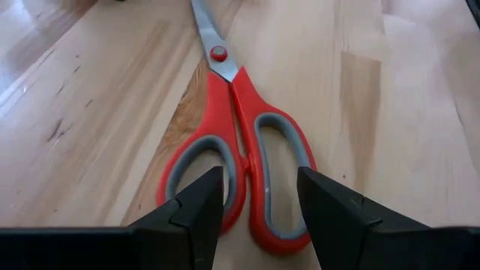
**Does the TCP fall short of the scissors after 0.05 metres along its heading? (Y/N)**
N

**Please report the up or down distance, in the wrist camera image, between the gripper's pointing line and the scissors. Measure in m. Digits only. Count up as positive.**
0.012

